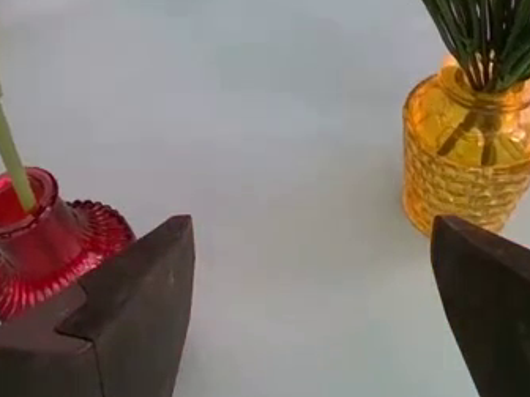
Prompt: Is the red vase @ column 46, row 246 closer to the image's left edge than to its right edge?
Response: yes

Prompt: Is the red vase @ column 46, row 246's center x pixel coordinate greater than the yellow vase @ column 477, row 140's?
Response: no

Prompt: If this photo were rotated 180 degrees, would the yellow vase @ column 477, row 140 end up right of centre?
Response: no

